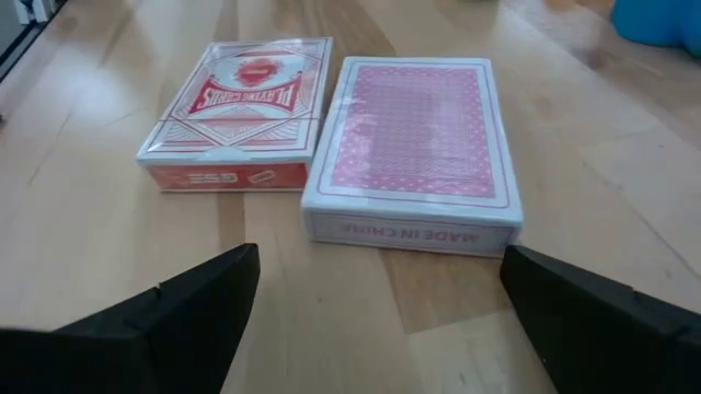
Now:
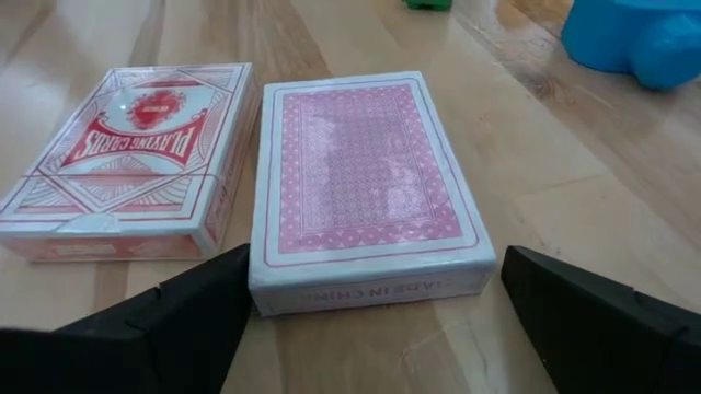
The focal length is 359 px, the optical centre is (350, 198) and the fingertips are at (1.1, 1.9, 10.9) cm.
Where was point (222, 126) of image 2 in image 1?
[318, 83]
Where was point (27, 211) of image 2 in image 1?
[170, 145]
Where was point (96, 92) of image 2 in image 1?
[204, 60]
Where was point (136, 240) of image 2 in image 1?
[258, 168]
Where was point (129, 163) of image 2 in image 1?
[244, 111]
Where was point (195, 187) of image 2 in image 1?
[304, 127]
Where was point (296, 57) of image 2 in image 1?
[364, 40]
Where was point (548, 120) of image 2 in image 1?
[602, 86]
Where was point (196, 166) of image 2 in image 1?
[302, 113]
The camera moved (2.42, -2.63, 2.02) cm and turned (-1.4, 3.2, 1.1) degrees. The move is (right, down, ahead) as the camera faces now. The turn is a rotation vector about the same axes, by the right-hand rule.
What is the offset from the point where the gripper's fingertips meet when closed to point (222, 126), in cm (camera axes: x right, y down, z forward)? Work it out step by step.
Match in image 1: (318, 83)
Lens distortion: small
Corrected for the turn = (318, 83) rotated by (1.4, -3.2, -1.1) degrees = (295, 73)
Disparity in x = 295 - 222 = 73 px
Pixels from centre = 295 - 350 = -55 px
Depth = (focal length * move right - pixels from centre * move ahead) / disparity = (359 * 2.42 - (-55) * 2.02) / 73 = (868.78 - (-111.1)) / 73 = 979.88 / 73 = 13.4 cm
Right of the camera = (x - centre x) * depth / focal length = (222 - 350) * 13.4 / 359 = -4.8 cm
Down from the camera = (y - centre y) * depth / focal length = (126 - 198) * 13.4 / 359 = -2.7 cm
From the fingertips = (right, down, depth) - fingertips = (-4.8, -2.7, 13.4) - (1.1, 1.9, 10.9) = (-5.9, -4.6, 2.5) cm
Between the fingers? no
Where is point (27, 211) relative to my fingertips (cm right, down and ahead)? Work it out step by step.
Match in image 1: (170, 145)
Lens distortion: small
Corrected for the turn = (170, 145) rotated by (1.4, -3.2, -1.1) degrees = (142, 138)
Disparity in x = 142 - 27 = 115 px
Pixels from centre = 142 - 350 = -208 px
Depth = (focal length * move right - pixels from centre * move ahead) / disparity = (359 * 2.42 - (-208) * 2.02) / 115 = (868.78 - (-420.16)) / 115 = 1288.94 / 115 = 11.2 cm
Right of the camera = (x - centre x) * depth / focal length = (27 - 350) * 11.2 / 359 = -10.1 cm
Down from the camera = (y - centre y) * depth / focal length = (211 - 198) * 11.2 / 359 = 0.4 cm
From the fingertips = (right, down, depth) - fingertips = (-10.1, 0.4, 11.2) - (1.1, 1.9, 10.9) = (-11.2, -1.5, 0.3) cm
Between the fingers? no
